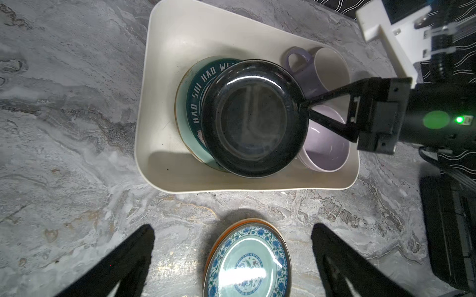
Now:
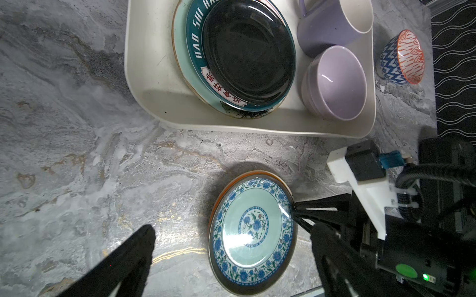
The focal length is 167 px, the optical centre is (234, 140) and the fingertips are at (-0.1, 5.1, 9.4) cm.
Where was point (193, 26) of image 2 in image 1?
[192, 97]
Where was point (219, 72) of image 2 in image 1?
[213, 133]
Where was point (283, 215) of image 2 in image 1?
[277, 262]
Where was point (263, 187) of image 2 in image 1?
[258, 234]
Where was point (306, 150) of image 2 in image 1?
[298, 195]
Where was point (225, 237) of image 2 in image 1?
[220, 284]
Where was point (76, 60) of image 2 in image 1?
[99, 132]
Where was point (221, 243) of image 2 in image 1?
[216, 290]
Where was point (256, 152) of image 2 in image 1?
[249, 200]
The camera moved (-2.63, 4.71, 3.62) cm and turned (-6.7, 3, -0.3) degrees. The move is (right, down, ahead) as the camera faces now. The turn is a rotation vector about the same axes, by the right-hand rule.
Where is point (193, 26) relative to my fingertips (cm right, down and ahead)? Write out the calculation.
Match in image 1: (192, 97)
Lens distortion: small, but non-square pixels can throw off triangulation
Depth by eye ≈ 21.9 cm
Right of the camera ≈ -5.5 cm
Down from the camera ≈ -13.9 cm
From the fingertips = (right, down, depth) - fingertips = (-5.5, -13.9, 21.9) - (-0.1, 5.1, 9.4) = (-5.4, -19.0, 12.5) cm
Is that point where the fingertips would close? no
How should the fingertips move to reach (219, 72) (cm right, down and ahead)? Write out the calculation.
Match in image 1: (213, 133)
Lens distortion: small, but non-square pixels can throw off triangulation
Depth by eye ≈ 23.3 cm
Right of the camera ≈ -2.1 cm
Down from the camera ≈ -8.8 cm
From the fingertips = (right, down, depth) - fingertips = (-2.1, -8.8, 23.3) - (-0.1, 5.1, 9.4) = (-2.0, -13.9, 13.9) cm
Is that point where the fingertips would close? no
